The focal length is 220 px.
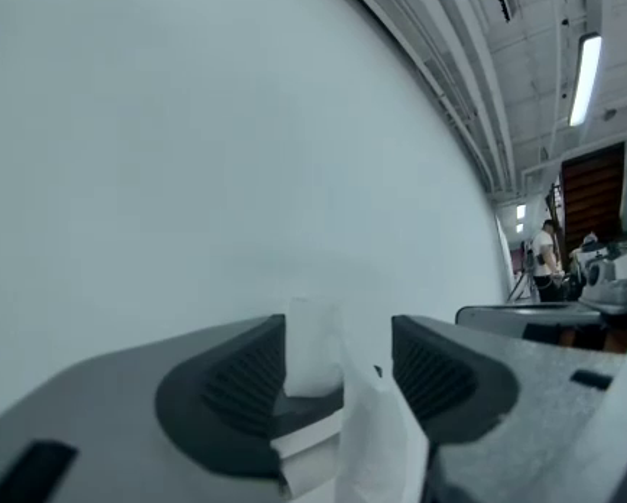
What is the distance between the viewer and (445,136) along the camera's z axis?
129.0 cm

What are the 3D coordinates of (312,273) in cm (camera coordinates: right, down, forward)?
(-0.1, 3.4, 33.0)

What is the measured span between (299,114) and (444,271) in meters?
0.72

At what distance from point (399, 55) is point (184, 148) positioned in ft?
4.86

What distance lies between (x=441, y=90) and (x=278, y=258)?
5.423 feet

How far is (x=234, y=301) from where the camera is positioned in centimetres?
25.2

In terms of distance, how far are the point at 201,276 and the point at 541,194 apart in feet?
19.13

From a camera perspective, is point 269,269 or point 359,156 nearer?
point 269,269

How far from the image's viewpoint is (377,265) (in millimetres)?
445

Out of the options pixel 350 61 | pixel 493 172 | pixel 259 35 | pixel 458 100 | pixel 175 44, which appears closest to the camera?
pixel 175 44

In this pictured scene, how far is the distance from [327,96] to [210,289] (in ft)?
1.47

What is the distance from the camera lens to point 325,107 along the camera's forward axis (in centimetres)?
40.2

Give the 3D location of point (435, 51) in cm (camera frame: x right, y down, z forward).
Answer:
(76.5, -128.7, 90.2)

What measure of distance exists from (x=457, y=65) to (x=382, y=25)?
574mm

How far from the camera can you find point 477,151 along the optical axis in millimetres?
1716

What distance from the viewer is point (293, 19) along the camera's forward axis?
365mm

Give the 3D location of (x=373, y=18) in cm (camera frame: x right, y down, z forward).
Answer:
(31.1, -138.5, 81.6)

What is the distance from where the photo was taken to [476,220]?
1505 mm

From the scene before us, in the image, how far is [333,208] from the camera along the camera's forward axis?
0.38m

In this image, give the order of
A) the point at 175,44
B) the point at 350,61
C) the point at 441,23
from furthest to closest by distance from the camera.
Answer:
the point at 441,23 > the point at 350,61 > the point at 175,44

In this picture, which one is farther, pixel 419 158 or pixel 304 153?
pixel 419 158

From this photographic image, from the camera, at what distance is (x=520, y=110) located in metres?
1.40

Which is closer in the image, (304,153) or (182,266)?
(182,266)
